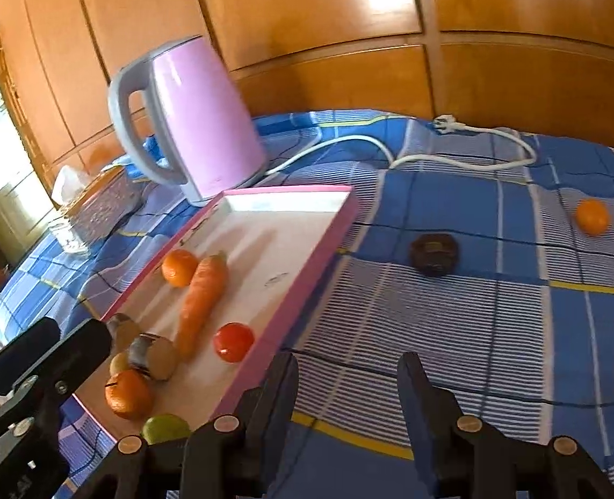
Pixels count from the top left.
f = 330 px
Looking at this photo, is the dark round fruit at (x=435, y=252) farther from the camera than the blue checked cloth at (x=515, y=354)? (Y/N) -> Y.
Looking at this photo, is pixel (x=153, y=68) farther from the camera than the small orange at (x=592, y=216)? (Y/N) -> Y.
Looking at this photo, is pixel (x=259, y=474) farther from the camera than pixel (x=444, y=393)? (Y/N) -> N.
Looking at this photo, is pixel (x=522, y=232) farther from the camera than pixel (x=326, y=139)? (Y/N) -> N.
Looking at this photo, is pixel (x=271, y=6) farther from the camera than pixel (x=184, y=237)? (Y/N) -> Y.
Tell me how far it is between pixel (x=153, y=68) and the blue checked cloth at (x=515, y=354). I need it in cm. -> Approx. 48.1 cm.
